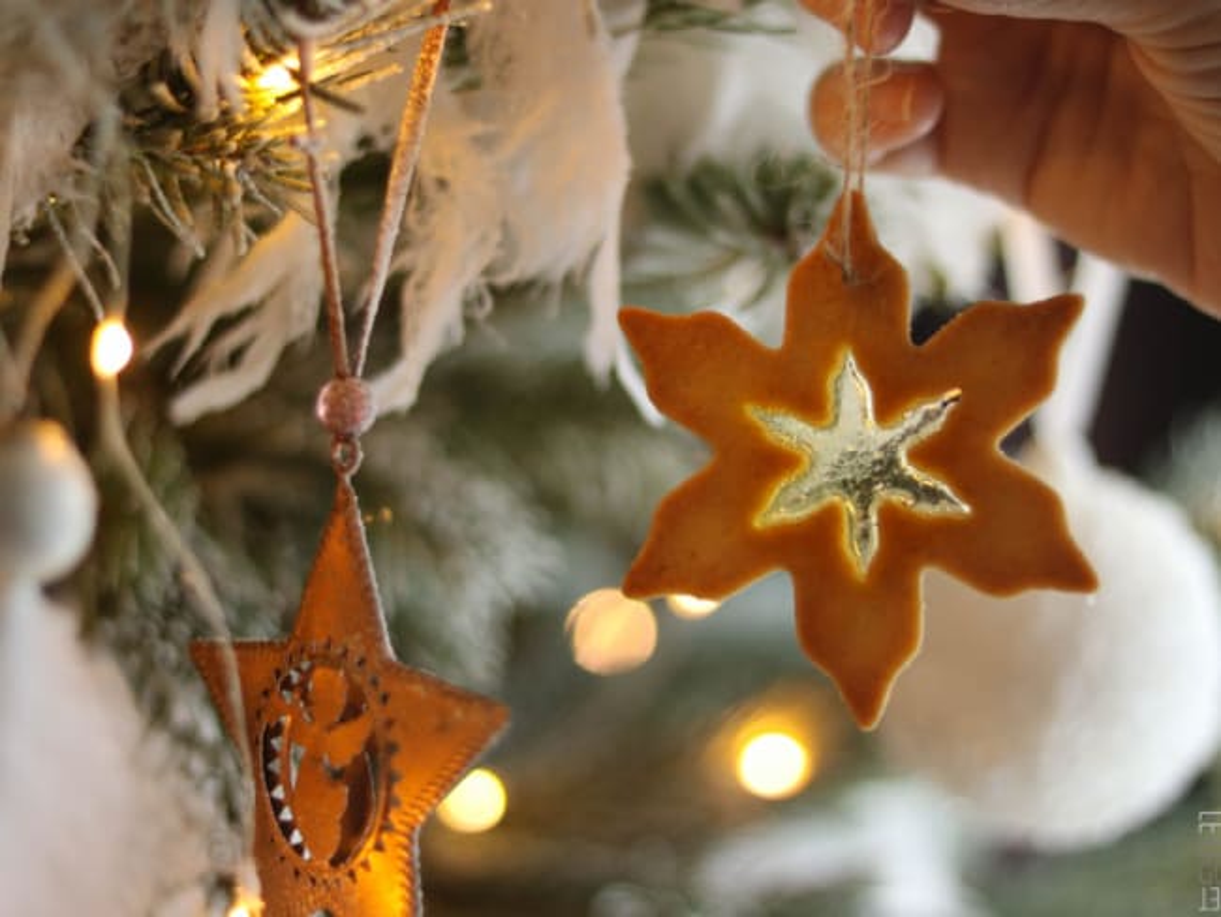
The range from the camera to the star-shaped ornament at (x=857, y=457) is 30.0 cm.
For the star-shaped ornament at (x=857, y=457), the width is 7.8 cm.
